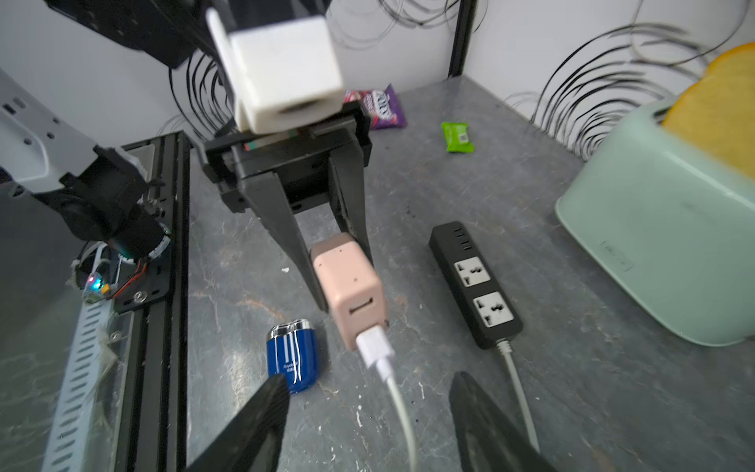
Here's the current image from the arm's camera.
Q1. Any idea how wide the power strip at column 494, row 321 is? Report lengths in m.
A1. 0.056 meters or so.

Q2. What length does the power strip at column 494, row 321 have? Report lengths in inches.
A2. 6.1 inches end to end.

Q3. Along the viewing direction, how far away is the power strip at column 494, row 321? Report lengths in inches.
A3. Approximately 11.9 inches.

